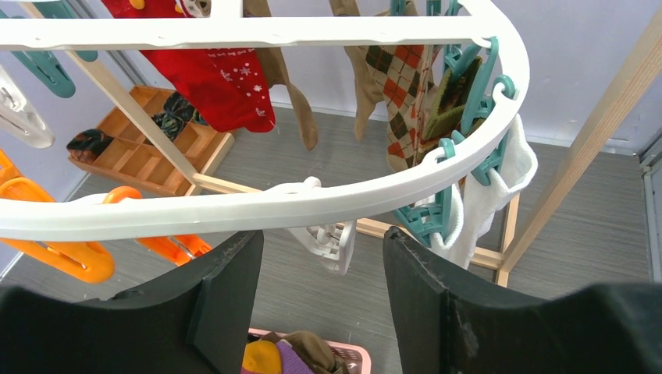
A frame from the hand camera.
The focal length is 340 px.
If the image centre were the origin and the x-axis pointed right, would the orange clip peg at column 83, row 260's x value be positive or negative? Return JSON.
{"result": "negative"}

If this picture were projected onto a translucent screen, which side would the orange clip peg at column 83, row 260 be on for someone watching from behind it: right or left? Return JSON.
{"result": "right"}

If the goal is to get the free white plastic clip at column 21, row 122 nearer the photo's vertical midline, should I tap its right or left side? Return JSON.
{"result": "left"}

